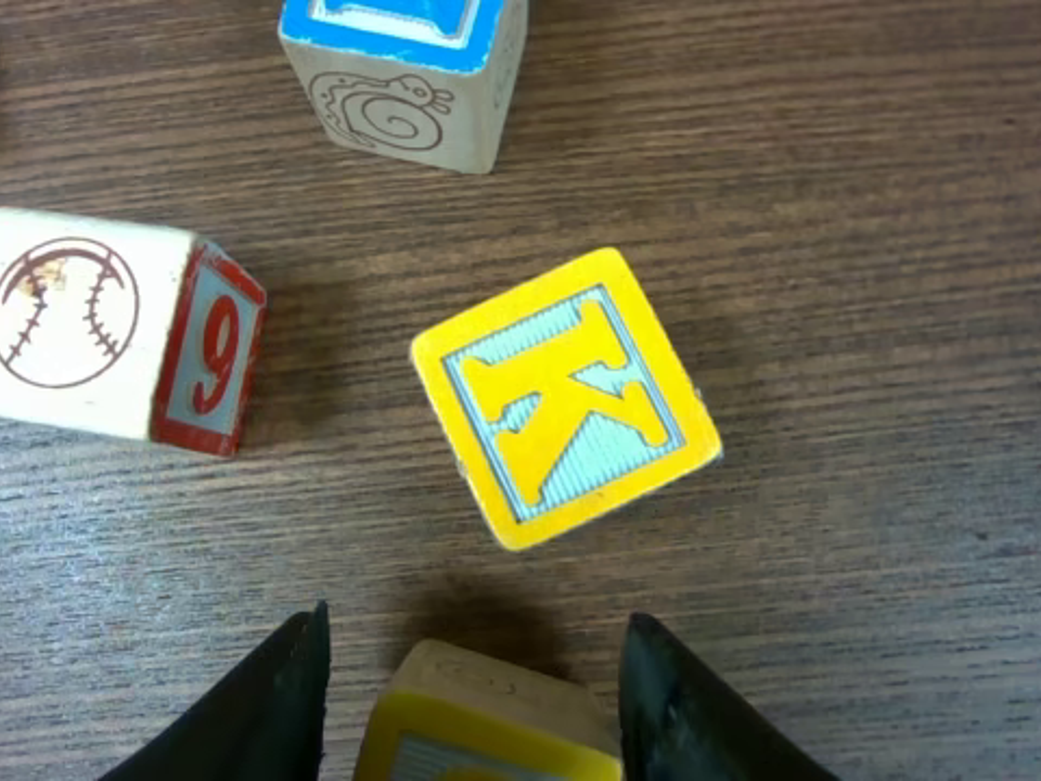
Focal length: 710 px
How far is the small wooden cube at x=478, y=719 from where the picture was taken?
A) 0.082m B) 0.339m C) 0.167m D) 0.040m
A
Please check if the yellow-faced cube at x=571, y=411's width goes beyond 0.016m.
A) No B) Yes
B
